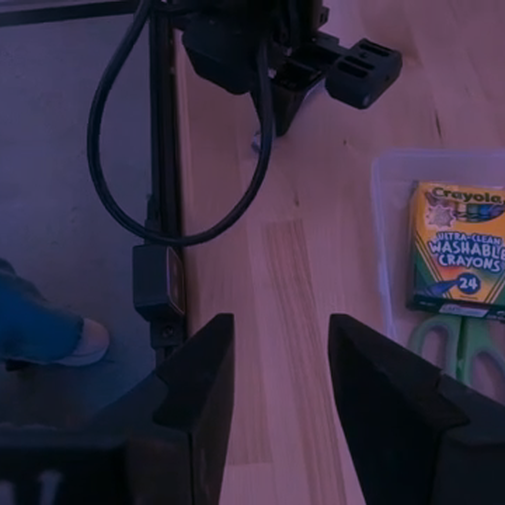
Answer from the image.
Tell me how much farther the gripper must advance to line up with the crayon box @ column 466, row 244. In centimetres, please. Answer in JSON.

{"estimate_cm": 21.3}

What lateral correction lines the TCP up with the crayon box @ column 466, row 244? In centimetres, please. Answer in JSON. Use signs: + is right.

{"right_cm": 14.9}

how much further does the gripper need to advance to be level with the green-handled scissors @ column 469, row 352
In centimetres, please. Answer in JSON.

{"estimate_cm": 18.4}

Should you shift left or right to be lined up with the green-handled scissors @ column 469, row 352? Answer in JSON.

{"estimate": "right"}

